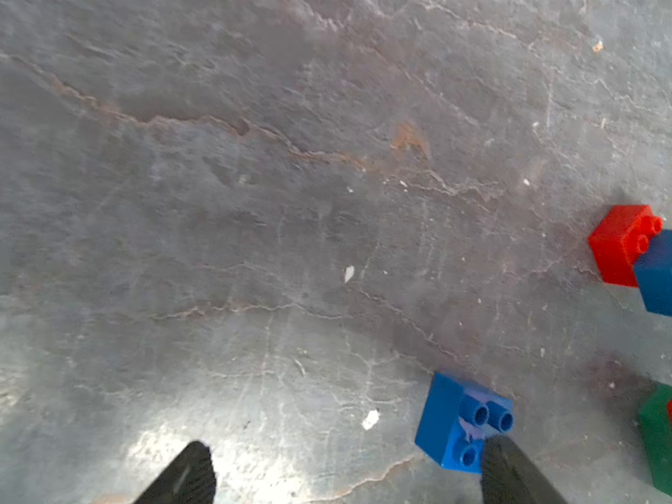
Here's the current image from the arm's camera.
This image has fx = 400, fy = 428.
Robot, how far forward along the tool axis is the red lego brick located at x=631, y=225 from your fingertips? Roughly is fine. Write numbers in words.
Thirteen centimetres
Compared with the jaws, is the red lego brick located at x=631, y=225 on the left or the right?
Right
